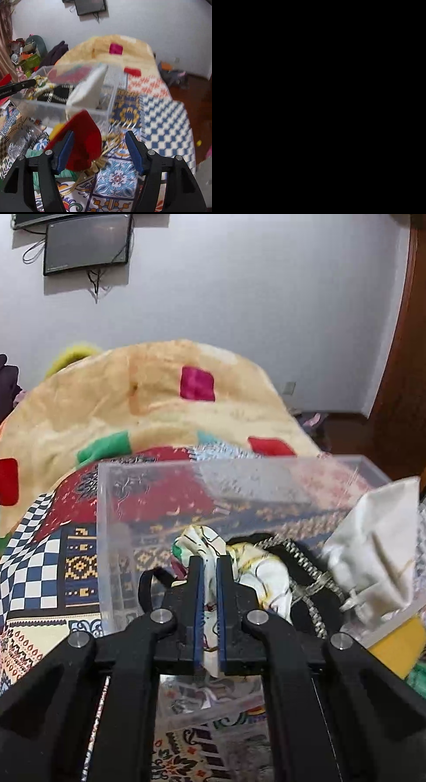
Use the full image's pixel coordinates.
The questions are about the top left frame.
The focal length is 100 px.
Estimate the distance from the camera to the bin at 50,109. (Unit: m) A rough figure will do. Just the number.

0.15

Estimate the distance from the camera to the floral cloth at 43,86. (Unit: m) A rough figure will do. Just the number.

0.21

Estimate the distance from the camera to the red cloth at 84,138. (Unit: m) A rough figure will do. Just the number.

0.12

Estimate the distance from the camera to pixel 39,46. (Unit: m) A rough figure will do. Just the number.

1.21

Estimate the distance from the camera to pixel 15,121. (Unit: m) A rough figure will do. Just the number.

0.21

